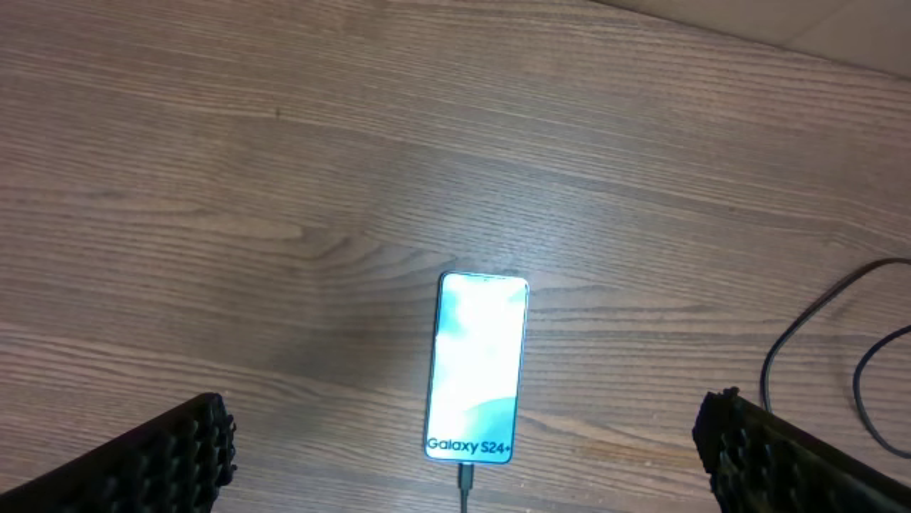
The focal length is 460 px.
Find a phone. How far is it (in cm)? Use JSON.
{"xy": [481, 305], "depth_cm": 39.2}
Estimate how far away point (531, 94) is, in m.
0.41
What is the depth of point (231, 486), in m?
0.38
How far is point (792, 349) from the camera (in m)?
0.43
